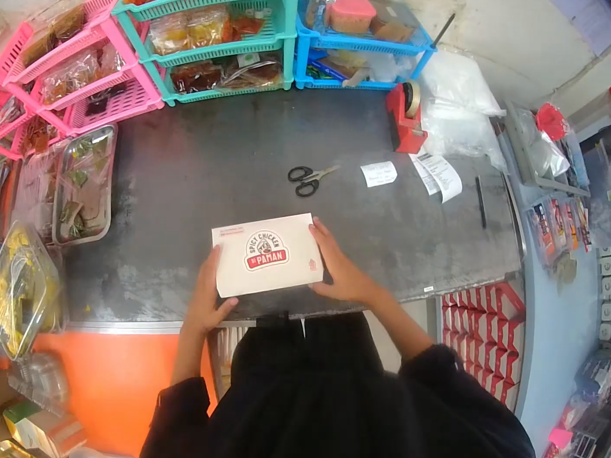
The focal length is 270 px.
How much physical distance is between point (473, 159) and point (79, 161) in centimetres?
104.1

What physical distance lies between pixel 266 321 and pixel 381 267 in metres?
0.249

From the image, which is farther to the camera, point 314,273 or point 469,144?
point 469,144

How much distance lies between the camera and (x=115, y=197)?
49.3 cm

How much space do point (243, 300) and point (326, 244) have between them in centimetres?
19.7

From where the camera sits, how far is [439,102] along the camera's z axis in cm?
54.9

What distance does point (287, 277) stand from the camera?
419 mm

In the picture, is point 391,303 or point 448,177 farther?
point 448,177

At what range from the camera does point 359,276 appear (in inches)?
16.41

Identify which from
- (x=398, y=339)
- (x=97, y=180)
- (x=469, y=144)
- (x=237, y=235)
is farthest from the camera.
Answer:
(x=469, y=144)

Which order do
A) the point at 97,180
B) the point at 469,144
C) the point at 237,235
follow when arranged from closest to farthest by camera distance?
the point at 237,235 < the point at 97,180 < the point at 469,144

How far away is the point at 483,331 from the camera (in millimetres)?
856

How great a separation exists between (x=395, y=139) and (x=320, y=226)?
295mm

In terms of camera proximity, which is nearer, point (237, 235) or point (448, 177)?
point (237, 235)

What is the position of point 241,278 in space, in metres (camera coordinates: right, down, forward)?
(-0.102, 0.079, 0.416)

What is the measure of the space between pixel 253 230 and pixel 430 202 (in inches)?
15.80

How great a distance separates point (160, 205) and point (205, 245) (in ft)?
0.449

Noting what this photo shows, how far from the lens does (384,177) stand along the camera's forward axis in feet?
1.851

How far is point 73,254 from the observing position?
0.445 m

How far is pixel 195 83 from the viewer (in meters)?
0.542

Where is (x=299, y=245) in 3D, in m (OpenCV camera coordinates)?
(-0.010, 0.028, 0.442)

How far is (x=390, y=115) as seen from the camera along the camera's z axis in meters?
0.582

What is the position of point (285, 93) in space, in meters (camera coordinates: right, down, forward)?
(-0.041, -0.330, 0.589)
